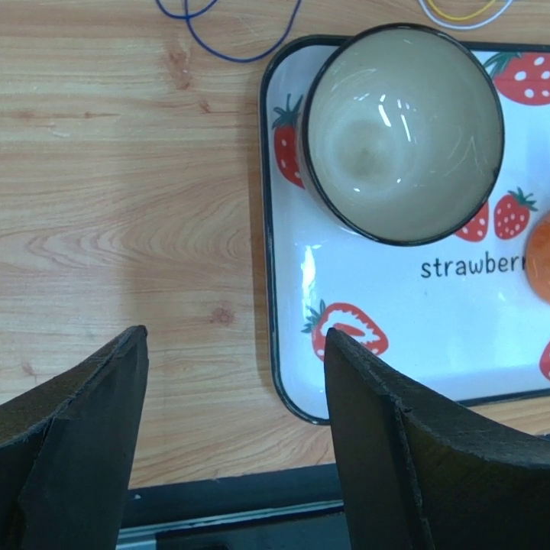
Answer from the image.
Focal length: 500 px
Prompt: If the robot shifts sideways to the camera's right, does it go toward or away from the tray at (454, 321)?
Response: toward

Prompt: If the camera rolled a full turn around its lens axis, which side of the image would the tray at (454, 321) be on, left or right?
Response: right

